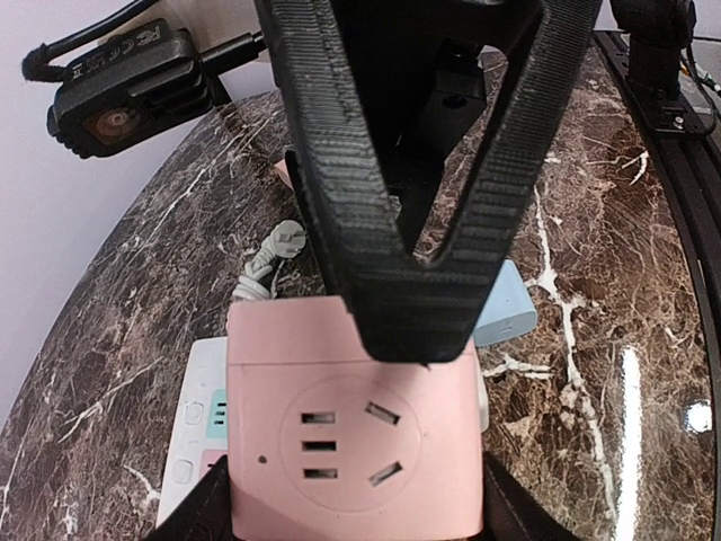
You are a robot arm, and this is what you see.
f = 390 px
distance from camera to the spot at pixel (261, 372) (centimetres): 8
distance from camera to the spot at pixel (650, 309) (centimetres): 20
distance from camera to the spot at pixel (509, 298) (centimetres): 22
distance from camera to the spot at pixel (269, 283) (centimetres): 33
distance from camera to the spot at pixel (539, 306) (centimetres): 23
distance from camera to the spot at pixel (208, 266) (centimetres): 38
